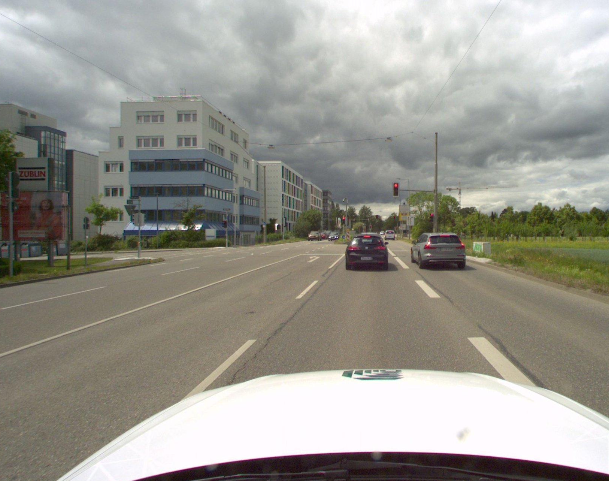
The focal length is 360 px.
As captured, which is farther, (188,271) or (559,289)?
(188,271)

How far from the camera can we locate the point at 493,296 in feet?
25.4

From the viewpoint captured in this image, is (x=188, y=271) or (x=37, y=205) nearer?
(x=188, y=271)

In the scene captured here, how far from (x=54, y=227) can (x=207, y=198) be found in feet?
104

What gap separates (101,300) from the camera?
383 inches

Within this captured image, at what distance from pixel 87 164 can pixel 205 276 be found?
247ft

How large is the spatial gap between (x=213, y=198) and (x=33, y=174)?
32.8m

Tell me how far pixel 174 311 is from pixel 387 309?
13.9 ft

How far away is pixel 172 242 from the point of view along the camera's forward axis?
46338 millimetres

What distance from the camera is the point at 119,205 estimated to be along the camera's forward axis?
5964 centimetres

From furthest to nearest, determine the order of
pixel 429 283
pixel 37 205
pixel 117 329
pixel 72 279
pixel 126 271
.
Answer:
pixel 37 205 → pixel 126 271 → pixel 72 279 → pixel 429 283 → pixel 117 329

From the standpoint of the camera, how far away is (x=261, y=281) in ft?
38.3

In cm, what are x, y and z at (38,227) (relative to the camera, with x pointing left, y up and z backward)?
(1604, 82, -2574)

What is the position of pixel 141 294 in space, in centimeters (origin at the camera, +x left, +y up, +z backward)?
(405, -136, -1025)

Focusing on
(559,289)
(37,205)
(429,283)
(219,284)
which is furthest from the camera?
(37,205)

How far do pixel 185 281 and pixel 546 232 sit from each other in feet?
240

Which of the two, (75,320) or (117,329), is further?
(75,320)

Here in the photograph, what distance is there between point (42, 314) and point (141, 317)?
2.38m

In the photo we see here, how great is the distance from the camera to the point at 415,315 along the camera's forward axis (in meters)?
6.40

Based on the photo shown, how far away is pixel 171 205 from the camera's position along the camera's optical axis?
56901 mm

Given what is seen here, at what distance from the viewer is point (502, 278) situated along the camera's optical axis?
34.3 ft

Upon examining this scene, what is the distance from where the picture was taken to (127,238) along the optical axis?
47.5 m

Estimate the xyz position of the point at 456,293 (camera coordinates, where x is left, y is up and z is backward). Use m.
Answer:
(-3.70, -1.28, -8.35)
